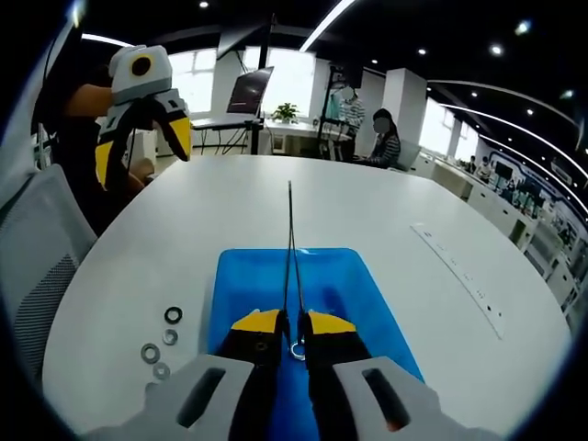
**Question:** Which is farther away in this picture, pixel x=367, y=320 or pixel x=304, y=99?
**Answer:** pixel x=304, y=99

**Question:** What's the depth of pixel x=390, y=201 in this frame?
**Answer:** 0.444 meters

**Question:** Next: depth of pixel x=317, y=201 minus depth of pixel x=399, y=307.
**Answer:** 0.198 meters

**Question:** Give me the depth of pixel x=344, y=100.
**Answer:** 1.596 meters

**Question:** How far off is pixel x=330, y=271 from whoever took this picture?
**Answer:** 0.180 meters

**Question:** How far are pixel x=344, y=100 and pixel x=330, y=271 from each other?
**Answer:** 1.959 meters

